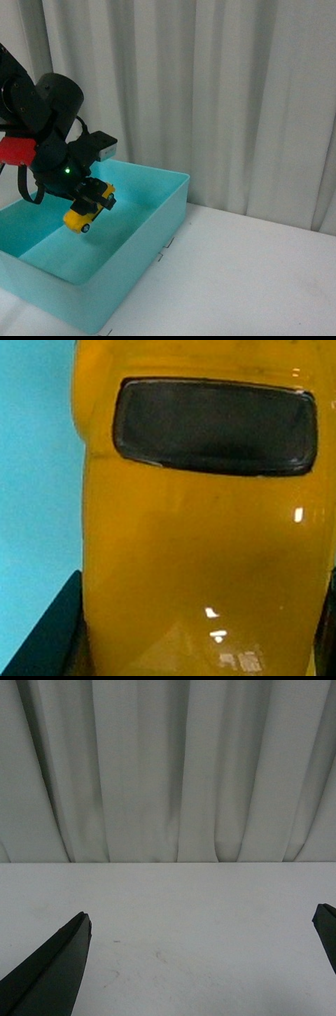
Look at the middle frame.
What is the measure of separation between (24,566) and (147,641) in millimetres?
129

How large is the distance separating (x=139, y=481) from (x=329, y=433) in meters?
0.025

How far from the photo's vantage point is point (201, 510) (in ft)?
0.240

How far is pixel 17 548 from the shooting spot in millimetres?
202

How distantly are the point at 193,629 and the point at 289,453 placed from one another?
0.088 ft

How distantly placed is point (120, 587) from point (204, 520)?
0.050 feet

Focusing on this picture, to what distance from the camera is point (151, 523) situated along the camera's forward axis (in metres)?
0.075

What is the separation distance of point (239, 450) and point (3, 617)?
0.155 metres

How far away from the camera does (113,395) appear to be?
2.98 inches

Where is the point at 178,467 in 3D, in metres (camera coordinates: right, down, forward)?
(0.001, -0.005, 0.072)

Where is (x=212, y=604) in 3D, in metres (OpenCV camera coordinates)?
(0.006, 0.013, 0.078)

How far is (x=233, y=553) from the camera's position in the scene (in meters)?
0.075

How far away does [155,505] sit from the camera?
0.074 m

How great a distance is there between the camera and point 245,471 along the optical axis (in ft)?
0.234

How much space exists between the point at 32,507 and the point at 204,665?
0.131 meters

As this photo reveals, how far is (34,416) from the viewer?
0.198 metres

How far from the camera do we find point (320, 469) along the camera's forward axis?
0.073m

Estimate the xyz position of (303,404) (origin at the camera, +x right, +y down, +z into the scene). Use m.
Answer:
(0.017, -0.013, 0.072)
